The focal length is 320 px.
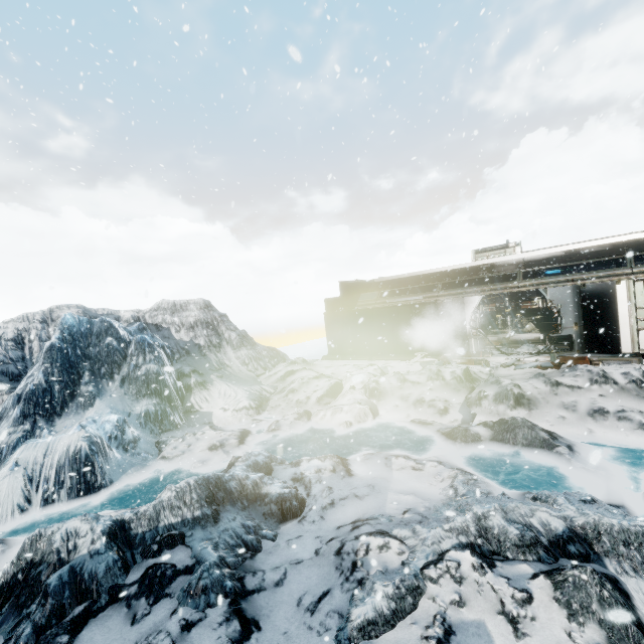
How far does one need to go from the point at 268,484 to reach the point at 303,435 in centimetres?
424

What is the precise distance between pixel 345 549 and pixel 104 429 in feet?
31.4

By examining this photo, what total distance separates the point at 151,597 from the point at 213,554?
89 centimetres

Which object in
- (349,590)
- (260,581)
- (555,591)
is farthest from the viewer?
(260,581)

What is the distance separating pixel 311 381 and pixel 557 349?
423 inches

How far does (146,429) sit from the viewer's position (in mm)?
11789

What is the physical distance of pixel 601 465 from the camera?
7.16 meters

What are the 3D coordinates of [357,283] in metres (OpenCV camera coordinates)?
(2.49, -2.71, 22.48)

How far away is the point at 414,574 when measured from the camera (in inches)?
176

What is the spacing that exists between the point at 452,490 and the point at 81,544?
672 cm

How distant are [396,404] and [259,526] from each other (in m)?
7.08

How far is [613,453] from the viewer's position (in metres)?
7.75

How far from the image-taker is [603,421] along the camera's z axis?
28.2 ft

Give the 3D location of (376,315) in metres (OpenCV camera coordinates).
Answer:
(3.11, -0.37, 18.23)

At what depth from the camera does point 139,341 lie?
15312 millimetres

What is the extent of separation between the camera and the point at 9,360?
14.6 metres

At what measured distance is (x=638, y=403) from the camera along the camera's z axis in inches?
350

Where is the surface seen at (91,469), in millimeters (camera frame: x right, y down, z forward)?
(-6259, 3995, 8727)

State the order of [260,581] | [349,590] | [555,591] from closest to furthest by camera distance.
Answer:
[555,591] → [349,590] → [260,581]

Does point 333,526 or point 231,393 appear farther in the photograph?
point 231,393

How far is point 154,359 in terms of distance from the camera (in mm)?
14750

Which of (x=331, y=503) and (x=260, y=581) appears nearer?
(x=260, y=581)

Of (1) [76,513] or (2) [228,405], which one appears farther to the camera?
(2) [228,405]
